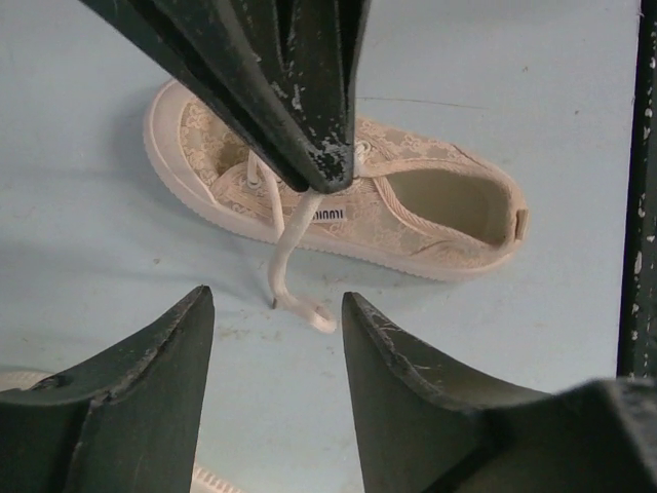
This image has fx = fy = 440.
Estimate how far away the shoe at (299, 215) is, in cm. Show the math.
True span: about 20.4 cm
Endpoints: (171, 191), (511, 256)
Span in pixels = sqrt((511 - 171)^2 + (256 - 191)^2) = 346 px
Depth = focal length * true span / span in pixels = 440 * 20.4 / 346 = 25.9 cm
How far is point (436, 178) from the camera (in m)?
0.24
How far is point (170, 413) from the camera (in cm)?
9.8
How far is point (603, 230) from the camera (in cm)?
29.4
